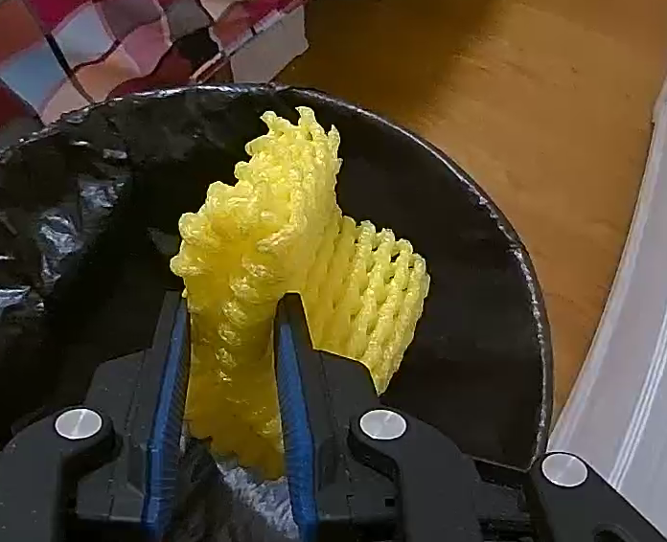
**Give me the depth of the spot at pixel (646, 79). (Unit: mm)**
Roughly 1104 millimeters.

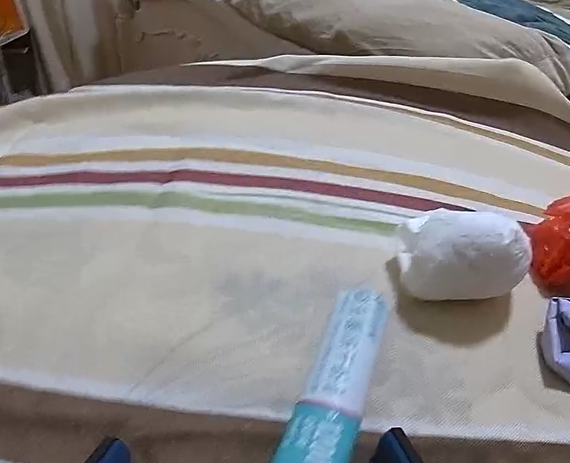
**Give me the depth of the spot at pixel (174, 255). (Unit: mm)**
Roughly 168 millimeters.

